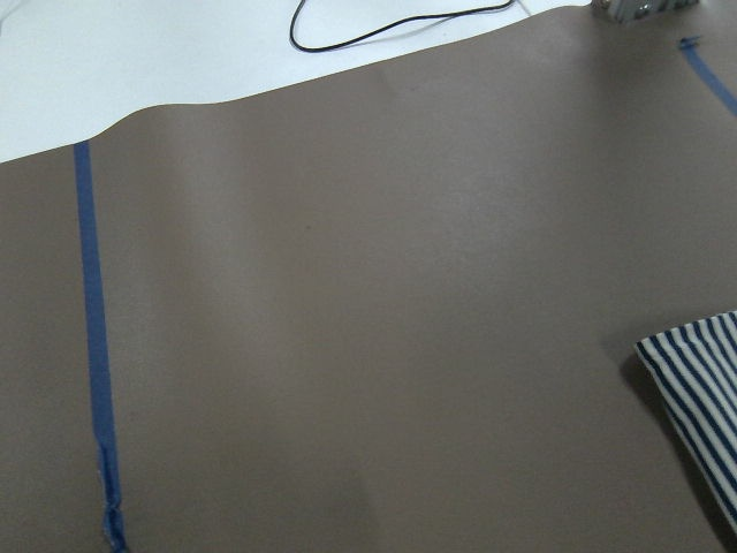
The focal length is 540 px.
The point at (255, 138) is how far from the camera? Report lengths in centimetres.
About 34.2 centimeters
Assess if the point at (668, 516) is at a larger distance from the camera than the point at (716, 298). Answer yes or no.
No
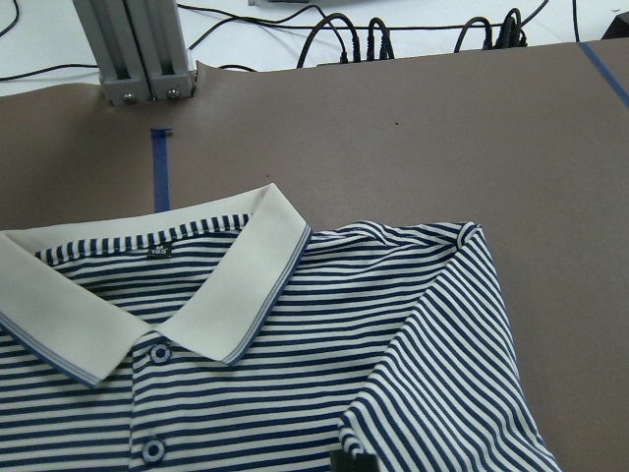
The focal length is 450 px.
The point at (335, 69) is how far from the camera? Report lengths in centimetres.
About 40.0 centimeters
Assess if the point at (197, 301) is at a larger distance from the camera than the point at (348, 146). Answer yes or no.
No
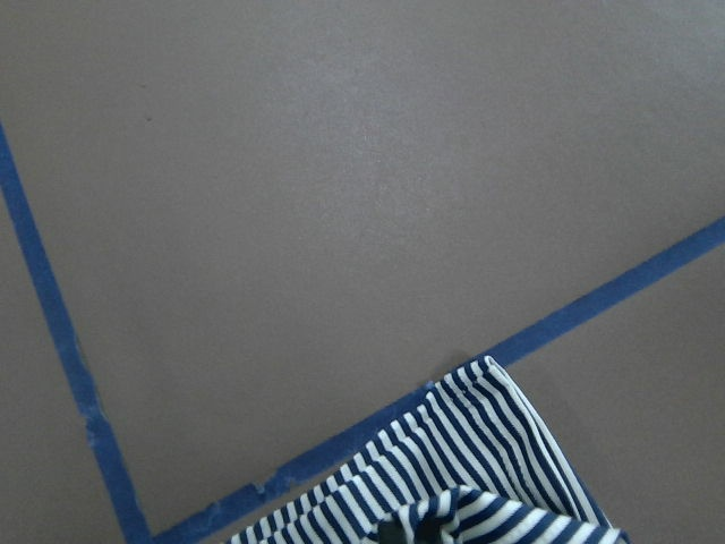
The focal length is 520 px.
The point at (401, 33) is how far from the camera? Report lengths in centimetres.
About 28.1 centimeters
Assess if the point at (529, 438) is at a larger distance from the camera than the point at (145, 173). Answer yes or no.
No
